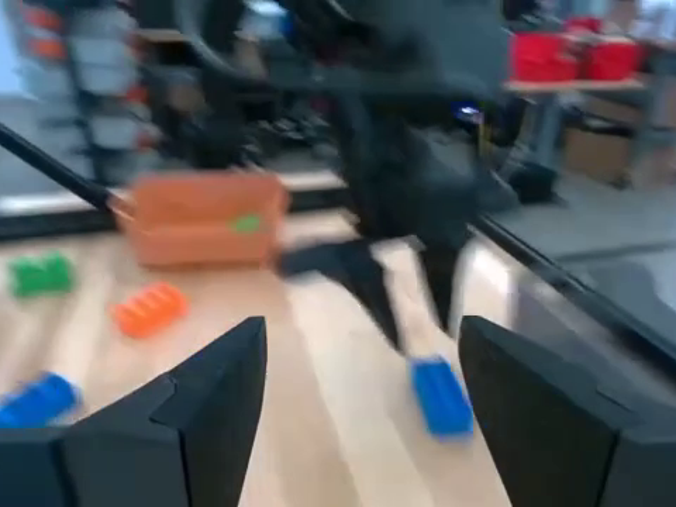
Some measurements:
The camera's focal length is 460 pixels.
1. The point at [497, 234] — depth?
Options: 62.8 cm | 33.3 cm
62.8 cm
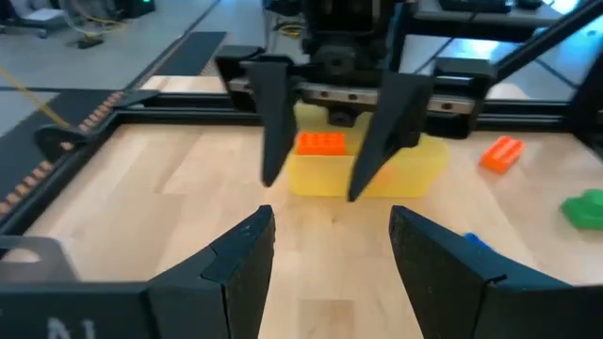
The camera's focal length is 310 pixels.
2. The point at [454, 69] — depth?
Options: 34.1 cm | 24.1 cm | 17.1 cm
17.1 cm
